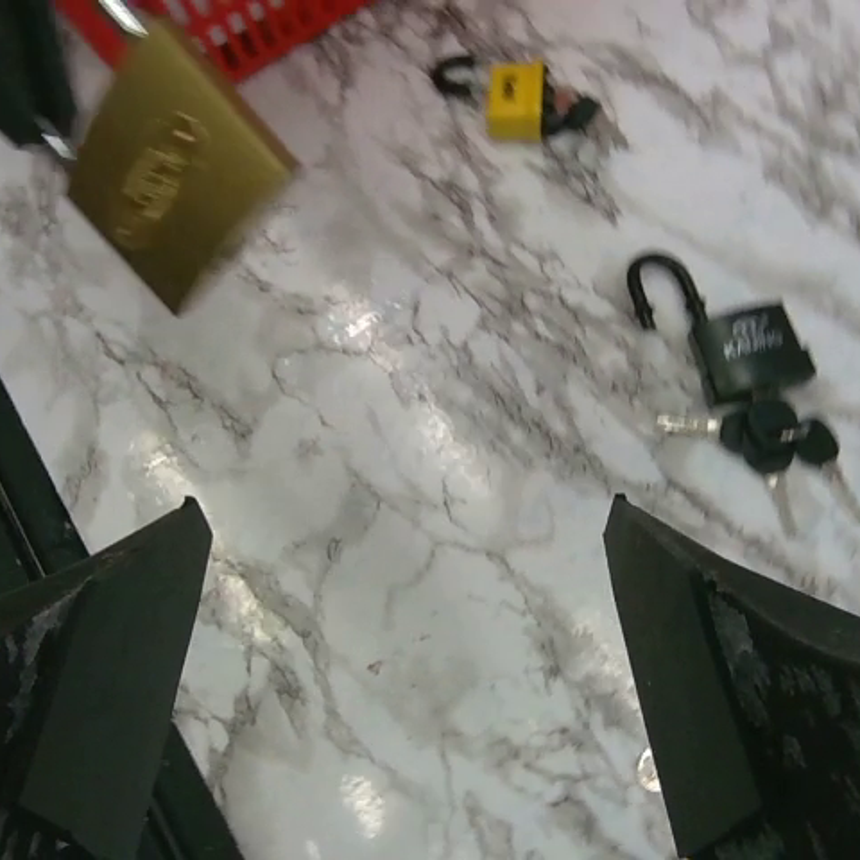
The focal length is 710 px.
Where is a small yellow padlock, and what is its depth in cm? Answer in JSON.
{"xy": [516, 94], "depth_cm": 43.7}
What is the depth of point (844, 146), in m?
0.443
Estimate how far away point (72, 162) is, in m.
0.204
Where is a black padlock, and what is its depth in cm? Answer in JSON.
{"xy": [742, 350], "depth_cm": 38.6}
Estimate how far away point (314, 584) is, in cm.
39.5
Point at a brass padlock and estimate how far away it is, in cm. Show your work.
Position in the image: (180, 162)
Edges: (104, 98), (243, 238)
Span in the image = √((243 - 104)² + (238 - 98)²) = 197 px
True span ≈ 5.1 cm
Depth = focal length × true span / span in the image = 710 × 5.1 / 197 = 18.4 cm
